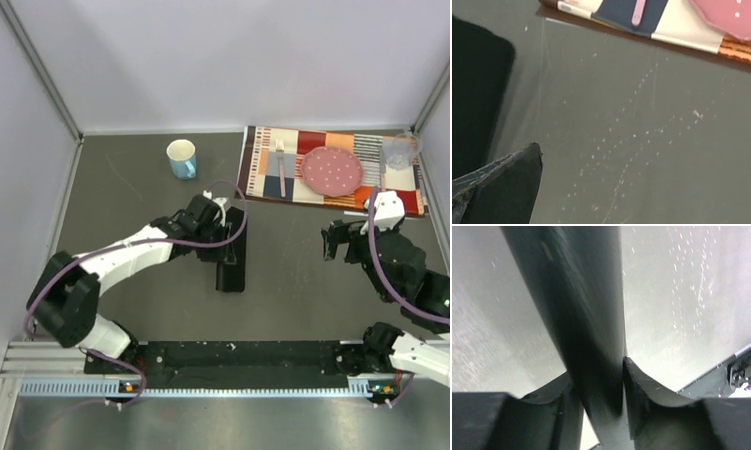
Need the closer of pixel 548,104 and pixel 638,193 to the camera.
pixel 638,193
farther from camera: pixel 538,11 or pixel 732,220?
pixel 538,11
Does the camera see pixel 591,61 from a shorter distance than pixel 501,163?
no
how far away is pixel 533,191 from the camera in this shot
5.7 inches
How far does pixel 732,220 sit from pixel 548,104?
10.4 inches
